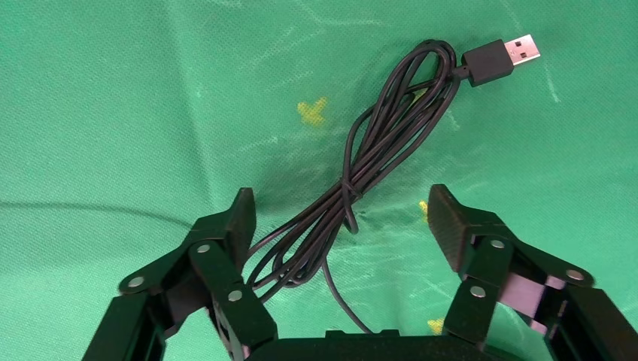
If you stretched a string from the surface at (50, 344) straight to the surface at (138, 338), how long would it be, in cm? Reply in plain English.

The Euclidean distance from the surface at (50, 344) to the surface at (138, 338) measures 15.2 centimetres.

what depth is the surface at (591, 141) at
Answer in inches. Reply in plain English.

The depth of the surface at (591, 141) is 7.2 inches.

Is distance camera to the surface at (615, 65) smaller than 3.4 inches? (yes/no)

no

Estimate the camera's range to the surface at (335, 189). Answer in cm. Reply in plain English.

Relative to the camera, the surface at (335, 189) sits at a depth of 16.0 centimetres.

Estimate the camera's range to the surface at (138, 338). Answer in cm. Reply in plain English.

The surface at (138, 338) sits 7.8 centimetres from the camera.

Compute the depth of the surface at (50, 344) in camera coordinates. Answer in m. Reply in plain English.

The estimated depth of the surface at (50, 344) from the camera is 0.177 metres.

